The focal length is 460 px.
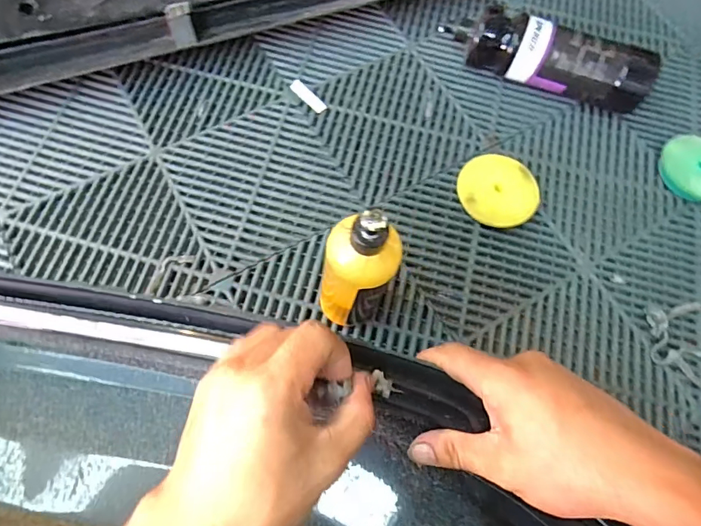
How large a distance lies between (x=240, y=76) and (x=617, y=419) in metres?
0.594

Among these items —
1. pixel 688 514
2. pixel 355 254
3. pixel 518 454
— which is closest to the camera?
pixel 688 514

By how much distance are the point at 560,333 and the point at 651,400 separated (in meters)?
0.116

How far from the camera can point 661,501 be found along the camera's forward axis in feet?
0.731

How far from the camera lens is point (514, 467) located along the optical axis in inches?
10.23

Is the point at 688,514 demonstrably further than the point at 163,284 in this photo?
No

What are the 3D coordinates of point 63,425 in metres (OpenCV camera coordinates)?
(-0.220, 0.124, 0.339)

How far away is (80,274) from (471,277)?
459mm

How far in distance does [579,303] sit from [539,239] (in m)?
0.090

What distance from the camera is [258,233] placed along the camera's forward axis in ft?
1.827

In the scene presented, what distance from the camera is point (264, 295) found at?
52.9 centimetres

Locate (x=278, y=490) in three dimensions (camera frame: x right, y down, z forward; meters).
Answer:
(-0.034, 0.107, 0.215)

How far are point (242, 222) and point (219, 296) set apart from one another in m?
0.098

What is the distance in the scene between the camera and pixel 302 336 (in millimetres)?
231

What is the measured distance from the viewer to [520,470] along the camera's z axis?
0.846 ft

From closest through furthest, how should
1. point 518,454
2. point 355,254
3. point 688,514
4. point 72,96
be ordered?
point 688,514 → point 518,454 → point 355,254 → point 72,96

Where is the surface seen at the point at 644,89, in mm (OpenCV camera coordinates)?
(376, -222, 610)

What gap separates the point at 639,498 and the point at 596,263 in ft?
1.350

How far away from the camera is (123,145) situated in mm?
579

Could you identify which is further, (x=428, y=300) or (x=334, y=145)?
(x=334, y=145)

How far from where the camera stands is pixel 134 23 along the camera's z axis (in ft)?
2.014

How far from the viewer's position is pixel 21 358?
13.53 inches

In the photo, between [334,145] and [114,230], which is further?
[334,145]
